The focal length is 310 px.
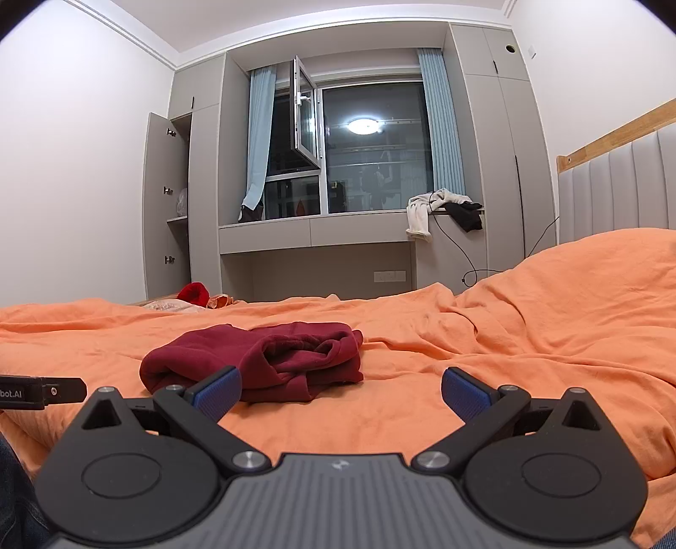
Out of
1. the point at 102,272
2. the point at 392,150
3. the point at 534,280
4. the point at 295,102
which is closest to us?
the point at 534,280

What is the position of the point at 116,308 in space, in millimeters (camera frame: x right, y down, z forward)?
(-703, 39, 794)

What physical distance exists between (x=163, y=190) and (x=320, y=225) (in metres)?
1.390

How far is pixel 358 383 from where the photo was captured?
0.345m

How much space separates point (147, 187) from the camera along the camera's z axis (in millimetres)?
1987

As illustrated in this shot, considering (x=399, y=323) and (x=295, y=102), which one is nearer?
(x=399, y=323)

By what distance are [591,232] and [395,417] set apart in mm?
1344

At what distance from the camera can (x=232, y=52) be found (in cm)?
200.1

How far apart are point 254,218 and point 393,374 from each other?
85.75 inches

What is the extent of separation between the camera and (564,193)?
1223 mm

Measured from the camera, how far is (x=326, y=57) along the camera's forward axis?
2.257 meters

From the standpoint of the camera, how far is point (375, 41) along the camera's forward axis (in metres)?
2.020

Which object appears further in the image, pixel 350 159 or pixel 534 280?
pixel 350 159

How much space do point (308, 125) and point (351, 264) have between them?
1.270 m

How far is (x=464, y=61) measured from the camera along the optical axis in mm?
1705

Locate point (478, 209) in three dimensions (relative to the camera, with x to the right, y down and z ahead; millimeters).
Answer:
(882, -566, 1851)

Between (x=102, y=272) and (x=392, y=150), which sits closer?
(x=102, y=272)

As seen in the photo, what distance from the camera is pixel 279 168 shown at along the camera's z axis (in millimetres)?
2693

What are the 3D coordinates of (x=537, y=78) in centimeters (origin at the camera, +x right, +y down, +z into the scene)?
(138.6, -154.8, 149.4)

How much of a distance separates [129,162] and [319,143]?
1.640 meters

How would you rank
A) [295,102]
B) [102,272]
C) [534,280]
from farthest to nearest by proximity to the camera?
[295,102] > [102,272] > [534,280]

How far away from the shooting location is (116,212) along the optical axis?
1.718 metres

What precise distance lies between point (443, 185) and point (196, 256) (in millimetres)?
1974
